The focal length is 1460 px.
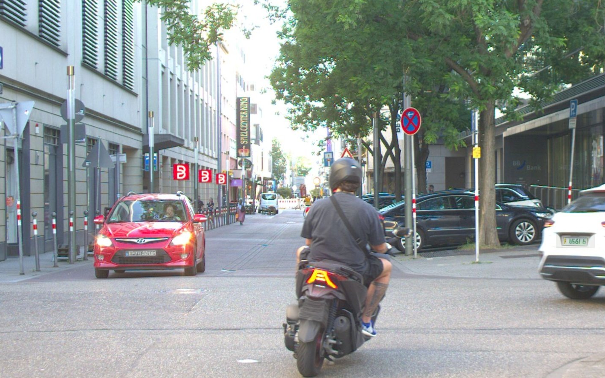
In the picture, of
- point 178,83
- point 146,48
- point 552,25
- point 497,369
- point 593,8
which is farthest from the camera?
point 178,83

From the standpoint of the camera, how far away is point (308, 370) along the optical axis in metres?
10.8

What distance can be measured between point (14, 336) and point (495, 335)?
4865mm

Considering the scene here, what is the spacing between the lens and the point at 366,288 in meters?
11.0

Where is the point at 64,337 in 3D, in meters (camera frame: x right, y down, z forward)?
(-2.36, 1.47, 14.49)

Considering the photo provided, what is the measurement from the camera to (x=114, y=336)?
14.5 meters

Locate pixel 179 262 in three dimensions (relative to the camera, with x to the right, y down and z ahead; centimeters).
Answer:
(-210, 124, 2495)

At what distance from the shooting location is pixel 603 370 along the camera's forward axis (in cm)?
1164

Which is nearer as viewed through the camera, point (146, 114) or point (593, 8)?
point (593, 8)

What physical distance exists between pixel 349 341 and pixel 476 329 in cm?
445

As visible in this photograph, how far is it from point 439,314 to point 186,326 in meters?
2.99

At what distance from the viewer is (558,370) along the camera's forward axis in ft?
39.5

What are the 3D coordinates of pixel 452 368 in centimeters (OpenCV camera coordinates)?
(124, 148, 1204)

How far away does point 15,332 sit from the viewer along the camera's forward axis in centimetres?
1527

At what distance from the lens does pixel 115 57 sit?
5172 centimetres

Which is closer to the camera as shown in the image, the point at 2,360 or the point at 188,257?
the point at 2,360

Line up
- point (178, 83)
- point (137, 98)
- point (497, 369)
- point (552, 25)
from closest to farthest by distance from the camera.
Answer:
point (497, 369), point (552, 25), point (137, 98), point (178, 83)

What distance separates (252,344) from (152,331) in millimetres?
1790

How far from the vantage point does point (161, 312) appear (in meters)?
17.1

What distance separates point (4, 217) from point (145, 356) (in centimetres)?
2077

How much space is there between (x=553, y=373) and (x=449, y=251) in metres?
21.0

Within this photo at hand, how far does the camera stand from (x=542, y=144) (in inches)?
2426
